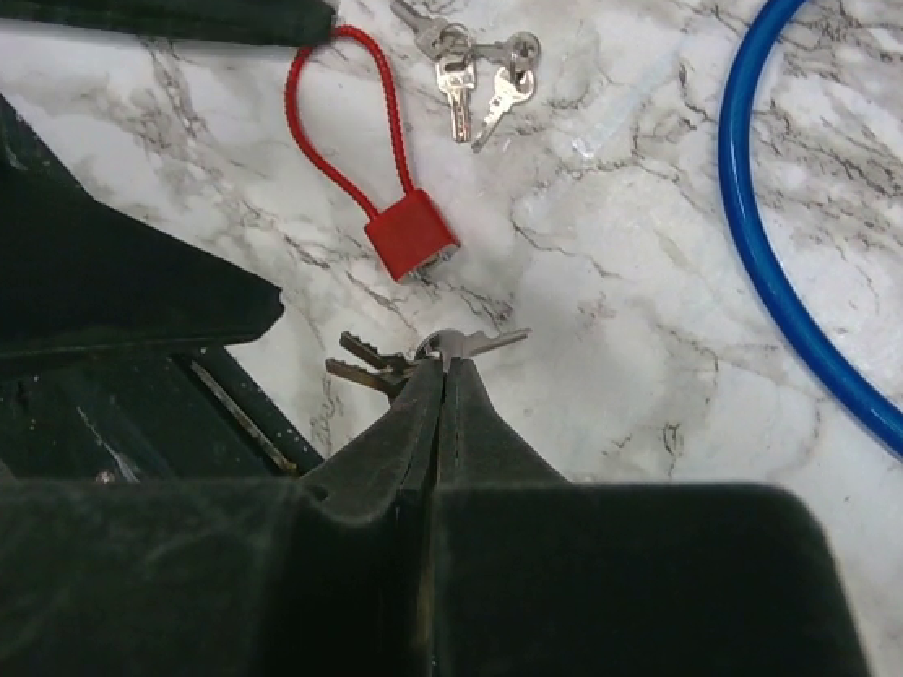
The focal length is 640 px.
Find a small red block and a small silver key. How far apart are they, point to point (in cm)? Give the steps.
Small red block: pixel (408, 234), depth ≈ 28.5 cm
Small silver key: pixel (455, 72), depth ≈ 30.4 cm
Offset in the image plane ≈ 8.2 cm
Depth offset = 30.4 − 28.5 = 1.9 cm
Total distance = √(offset in the image plane² + depth offset²) = √(8.2² + 1.9²) = 8.4 cm
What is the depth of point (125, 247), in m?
0.15
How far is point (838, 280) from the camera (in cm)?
24.9
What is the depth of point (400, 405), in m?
0.11
